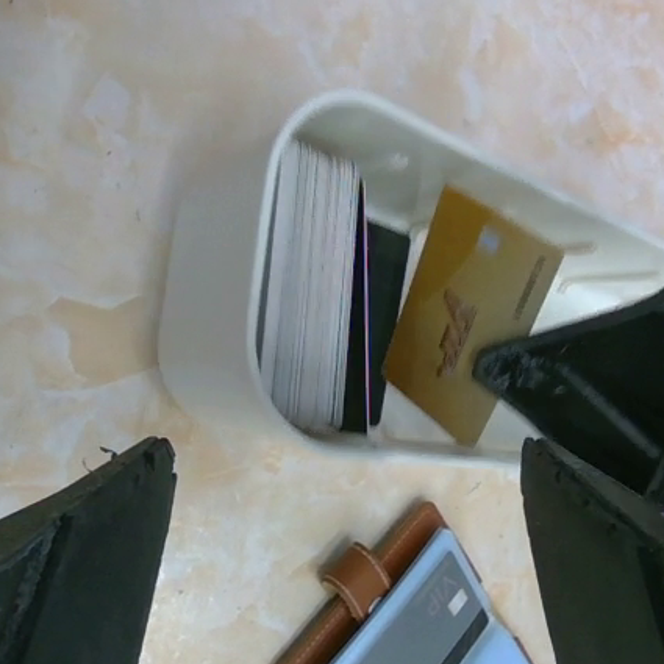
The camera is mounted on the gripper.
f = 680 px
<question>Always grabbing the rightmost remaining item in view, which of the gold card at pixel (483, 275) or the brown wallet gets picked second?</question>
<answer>The brown wallet</answer>
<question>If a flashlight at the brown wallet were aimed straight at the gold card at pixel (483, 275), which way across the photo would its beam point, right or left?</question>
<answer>Right</answer>
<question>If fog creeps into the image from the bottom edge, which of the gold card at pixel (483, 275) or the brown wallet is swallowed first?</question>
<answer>The brown wallet</answer>
